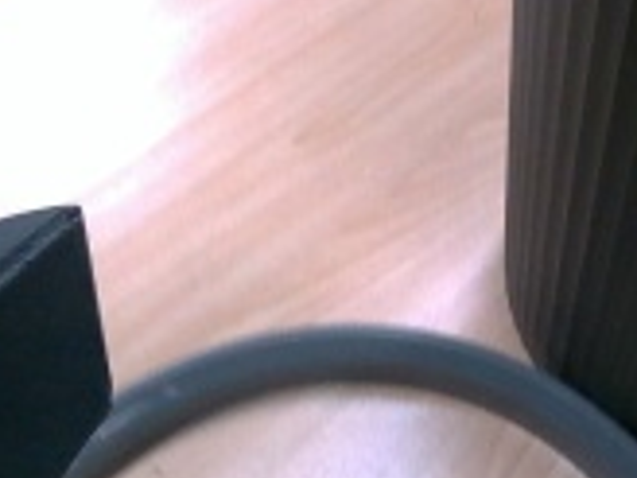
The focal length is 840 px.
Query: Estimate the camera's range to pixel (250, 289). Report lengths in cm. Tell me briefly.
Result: It's about 34.6 centimeters away.
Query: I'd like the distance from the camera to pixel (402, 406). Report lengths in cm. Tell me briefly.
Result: Around 30.7 centimeters.
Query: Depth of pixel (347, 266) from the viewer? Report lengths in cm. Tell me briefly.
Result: That's 34.9 centimeters.
